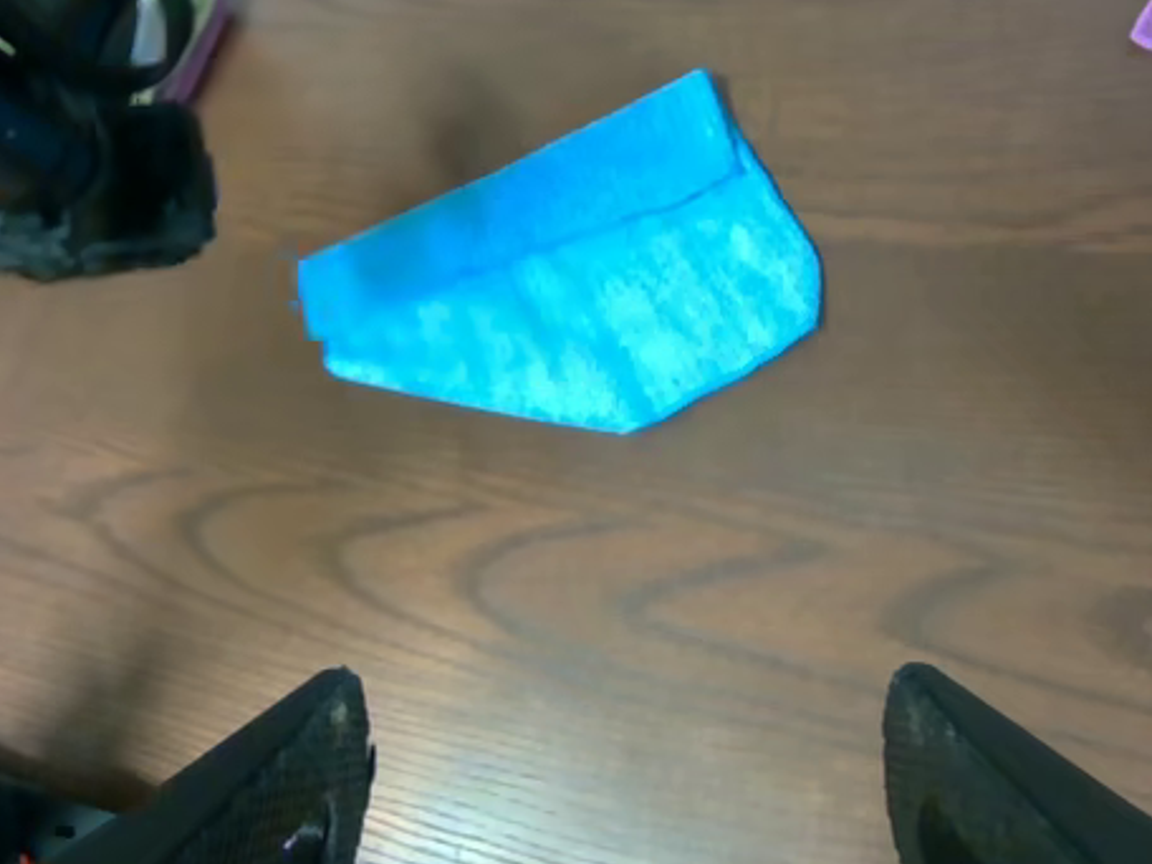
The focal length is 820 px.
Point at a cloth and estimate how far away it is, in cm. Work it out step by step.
Pixel: (574, 294)
Edge pixels: (382, 387), (778, 197)
Apparent size = sqrt((778 - 382)^2 + (387 - 197)^2) = 439 px
Actual size ≈ 27.4 cm
Distance = focal length * actual size / apparent size = 820 * 27.4 / 439 = 51.2 cm
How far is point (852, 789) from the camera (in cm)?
38.0
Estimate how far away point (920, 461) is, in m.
0.424
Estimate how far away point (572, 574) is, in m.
0.454
